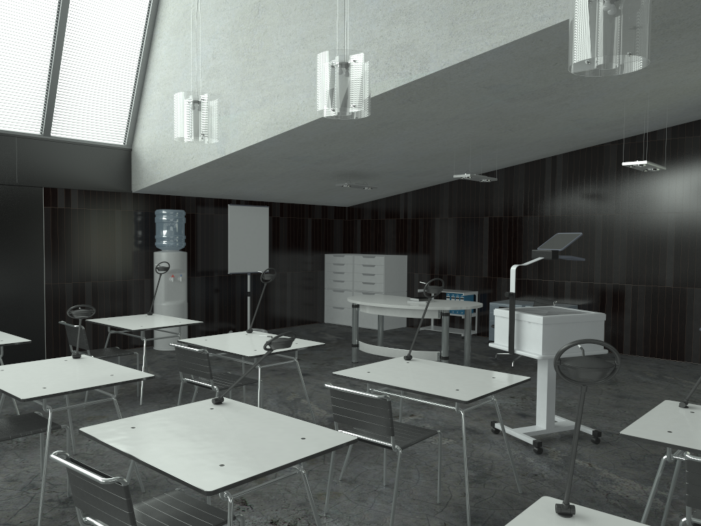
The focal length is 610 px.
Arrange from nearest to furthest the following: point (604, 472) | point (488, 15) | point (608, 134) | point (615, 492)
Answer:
point (615, 492), point (604, 472), point (488, 15), point (608, 134)

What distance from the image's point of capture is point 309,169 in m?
7.42

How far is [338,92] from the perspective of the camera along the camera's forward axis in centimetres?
382

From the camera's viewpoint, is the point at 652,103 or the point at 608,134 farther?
the point at 608,134

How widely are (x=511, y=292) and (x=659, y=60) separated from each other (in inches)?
94.9

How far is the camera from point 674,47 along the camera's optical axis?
15.2ft

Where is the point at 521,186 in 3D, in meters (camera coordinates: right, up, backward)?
(2.38, 1.06, -8.46)

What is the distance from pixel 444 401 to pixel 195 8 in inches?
196

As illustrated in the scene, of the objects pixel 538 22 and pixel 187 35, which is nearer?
pixel 538 22

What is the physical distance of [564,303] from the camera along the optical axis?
8089 millimetres

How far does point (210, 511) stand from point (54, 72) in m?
6.00

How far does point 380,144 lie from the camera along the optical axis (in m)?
6.57

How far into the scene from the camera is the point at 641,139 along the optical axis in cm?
741

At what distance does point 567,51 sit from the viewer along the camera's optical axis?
4481 mm

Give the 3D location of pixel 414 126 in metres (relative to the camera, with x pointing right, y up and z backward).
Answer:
(0.64, 1.36, -6.02)

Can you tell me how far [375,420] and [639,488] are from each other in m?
1.74

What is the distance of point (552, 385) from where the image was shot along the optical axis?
14.1 ft

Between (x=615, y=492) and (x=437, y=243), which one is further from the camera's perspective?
(x=437, y=243)

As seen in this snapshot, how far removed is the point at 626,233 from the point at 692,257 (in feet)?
2.58

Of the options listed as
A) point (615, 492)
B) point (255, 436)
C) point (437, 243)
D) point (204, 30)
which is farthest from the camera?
point (437, 243)

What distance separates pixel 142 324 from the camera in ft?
17.6

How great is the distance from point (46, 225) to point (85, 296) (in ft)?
3.10

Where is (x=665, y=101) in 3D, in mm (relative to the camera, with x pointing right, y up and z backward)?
(3146, 1619, -6071)
